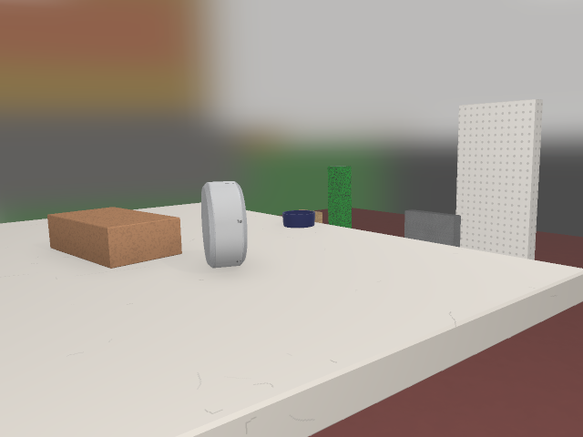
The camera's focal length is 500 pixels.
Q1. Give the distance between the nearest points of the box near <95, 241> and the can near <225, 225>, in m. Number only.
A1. 0.038

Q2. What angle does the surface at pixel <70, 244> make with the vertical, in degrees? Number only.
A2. 0

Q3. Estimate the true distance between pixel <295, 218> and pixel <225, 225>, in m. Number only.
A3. 0.261

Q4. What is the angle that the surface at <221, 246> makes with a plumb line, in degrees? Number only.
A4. 19

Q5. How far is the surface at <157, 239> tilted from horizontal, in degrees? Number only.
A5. 90

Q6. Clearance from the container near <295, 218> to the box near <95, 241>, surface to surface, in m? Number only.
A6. 0.195

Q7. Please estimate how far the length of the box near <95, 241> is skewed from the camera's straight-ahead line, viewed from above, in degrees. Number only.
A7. 46

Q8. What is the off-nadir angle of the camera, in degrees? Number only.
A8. 81

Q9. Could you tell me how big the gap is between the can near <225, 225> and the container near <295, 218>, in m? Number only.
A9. 0.180

